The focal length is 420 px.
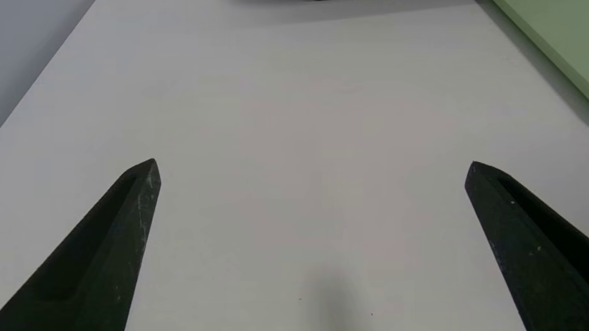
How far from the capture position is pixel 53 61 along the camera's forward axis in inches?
15.86

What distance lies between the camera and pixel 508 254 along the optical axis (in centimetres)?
10.3

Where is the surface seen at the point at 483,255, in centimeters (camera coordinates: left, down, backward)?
(-9.3, 4.5, -20.5)

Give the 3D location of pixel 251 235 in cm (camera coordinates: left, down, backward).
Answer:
(2.4, 3.9, -22.6)

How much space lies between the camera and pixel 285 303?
194mm

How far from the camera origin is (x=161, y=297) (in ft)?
0.659

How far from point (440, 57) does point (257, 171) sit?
188 mm

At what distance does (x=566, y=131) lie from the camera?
10.56 inches

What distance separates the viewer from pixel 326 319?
187mm

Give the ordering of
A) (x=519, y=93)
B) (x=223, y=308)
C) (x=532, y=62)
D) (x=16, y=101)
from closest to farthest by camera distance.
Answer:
(x=223, y=308) → (x=519, y=93) → (x=532, y=62) → (x=16, y=101)

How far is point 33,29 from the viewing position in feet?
1.316

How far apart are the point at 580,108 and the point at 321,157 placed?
0.581ft

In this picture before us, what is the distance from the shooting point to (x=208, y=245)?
22.3 centimetres

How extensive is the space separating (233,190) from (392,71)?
6.66 inches

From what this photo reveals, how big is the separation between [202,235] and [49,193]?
0.117 meters

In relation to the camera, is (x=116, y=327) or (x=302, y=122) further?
(x=302, y=122)

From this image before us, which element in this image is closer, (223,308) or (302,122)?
(223,308)

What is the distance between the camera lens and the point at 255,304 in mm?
195

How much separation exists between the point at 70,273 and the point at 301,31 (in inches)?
14.25

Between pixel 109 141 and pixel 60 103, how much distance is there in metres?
0.085

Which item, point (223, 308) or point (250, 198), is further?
point (250, 198)

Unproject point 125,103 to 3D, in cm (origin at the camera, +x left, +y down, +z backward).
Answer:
(13.8, -5.0, -33.5)

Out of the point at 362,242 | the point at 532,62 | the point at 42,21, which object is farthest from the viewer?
the point at 42,21
